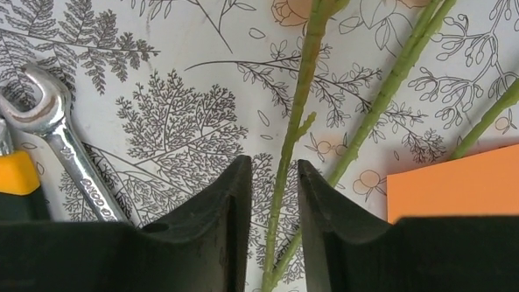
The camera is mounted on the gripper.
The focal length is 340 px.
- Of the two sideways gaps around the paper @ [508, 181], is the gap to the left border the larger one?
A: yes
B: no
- A
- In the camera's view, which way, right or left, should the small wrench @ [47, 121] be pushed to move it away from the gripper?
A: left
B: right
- A
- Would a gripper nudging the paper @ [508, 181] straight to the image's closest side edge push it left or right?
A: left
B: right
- B
